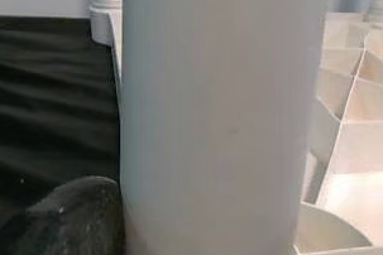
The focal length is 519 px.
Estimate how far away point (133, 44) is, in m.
0.086
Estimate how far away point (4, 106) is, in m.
0.403
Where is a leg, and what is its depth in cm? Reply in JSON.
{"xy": [228, 84], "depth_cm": 8.1}
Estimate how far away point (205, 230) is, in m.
0.088
